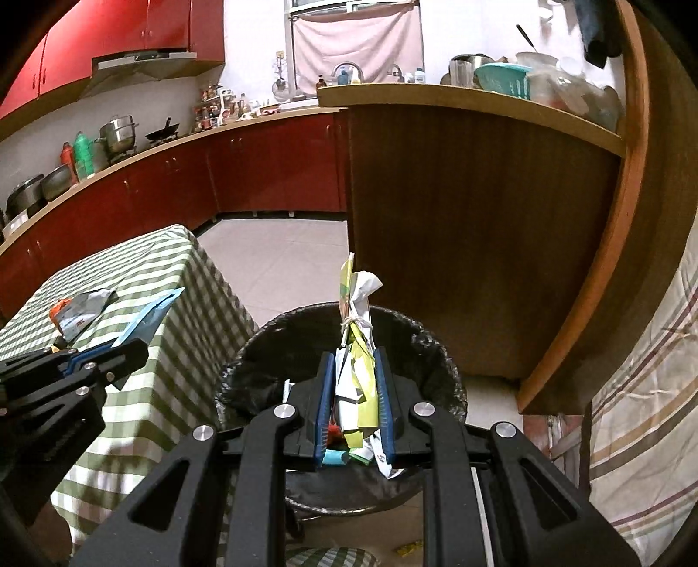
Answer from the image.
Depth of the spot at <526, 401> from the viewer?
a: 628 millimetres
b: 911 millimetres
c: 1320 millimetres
a: 628 millimetres
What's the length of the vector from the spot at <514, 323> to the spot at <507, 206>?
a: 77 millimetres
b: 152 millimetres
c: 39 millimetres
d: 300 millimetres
d: 300 millimetres
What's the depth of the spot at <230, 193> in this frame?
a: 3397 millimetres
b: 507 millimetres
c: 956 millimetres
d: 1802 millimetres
d: 1802 millimetres
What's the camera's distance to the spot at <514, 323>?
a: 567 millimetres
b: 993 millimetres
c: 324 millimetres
a: 567 millimetres
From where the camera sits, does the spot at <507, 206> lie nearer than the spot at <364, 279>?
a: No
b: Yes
a: No
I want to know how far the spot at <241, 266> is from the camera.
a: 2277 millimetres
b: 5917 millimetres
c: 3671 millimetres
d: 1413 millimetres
d: 1413 millimetres
